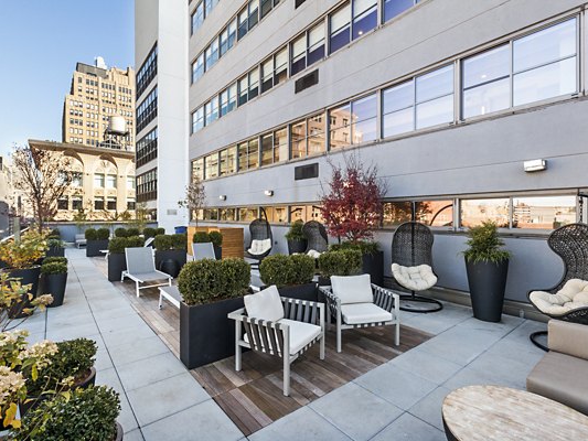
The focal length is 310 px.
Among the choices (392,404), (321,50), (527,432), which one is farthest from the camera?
(321,50)

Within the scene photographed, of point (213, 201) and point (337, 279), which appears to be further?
point (213, 201)

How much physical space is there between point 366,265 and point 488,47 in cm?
536

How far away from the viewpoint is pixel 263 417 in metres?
2.87

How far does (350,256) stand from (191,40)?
20115 mm

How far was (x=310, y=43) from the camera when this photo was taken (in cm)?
1107

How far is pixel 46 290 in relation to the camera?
6.23 metres

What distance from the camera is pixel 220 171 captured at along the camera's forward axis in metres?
16.7

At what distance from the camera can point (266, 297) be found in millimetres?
3963

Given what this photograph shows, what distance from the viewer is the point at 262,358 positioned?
4048 millimetres

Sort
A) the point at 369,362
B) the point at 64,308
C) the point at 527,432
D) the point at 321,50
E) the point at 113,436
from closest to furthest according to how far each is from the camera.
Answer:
the point at 113,436
the point at 527,432
the point at 369,362
the point at 64,308
the point at 321,50

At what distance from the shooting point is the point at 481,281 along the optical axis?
217 inches

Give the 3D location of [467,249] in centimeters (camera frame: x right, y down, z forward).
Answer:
(351, 59, 627)

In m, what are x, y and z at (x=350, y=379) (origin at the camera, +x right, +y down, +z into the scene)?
(0.64, 1.82, 3.52)

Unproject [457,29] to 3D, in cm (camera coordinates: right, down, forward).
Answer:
(363, -426, 688)

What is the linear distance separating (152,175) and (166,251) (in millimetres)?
16131

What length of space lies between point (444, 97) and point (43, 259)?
10308 millimetres

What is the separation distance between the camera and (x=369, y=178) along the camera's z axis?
334 inches

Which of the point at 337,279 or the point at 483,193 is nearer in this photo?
the point at 337,279

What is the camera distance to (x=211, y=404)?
121 inches

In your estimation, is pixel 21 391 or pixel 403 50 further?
pixel 403 50

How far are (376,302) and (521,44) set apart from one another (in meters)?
5.80

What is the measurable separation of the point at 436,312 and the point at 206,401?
479 cm
